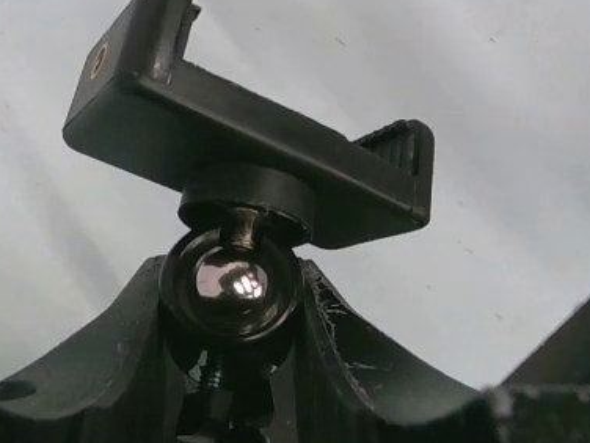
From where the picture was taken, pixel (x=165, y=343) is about 0.09 meters away.
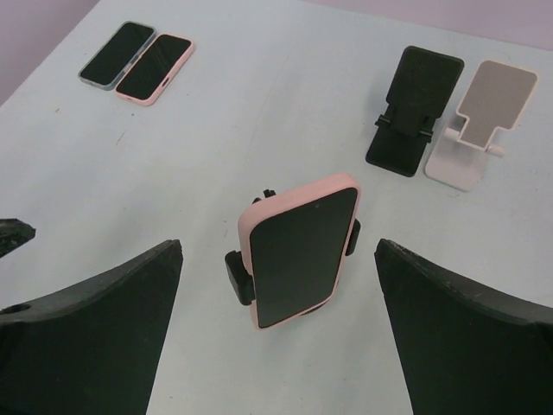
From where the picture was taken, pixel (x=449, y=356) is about 0.09 meters away.
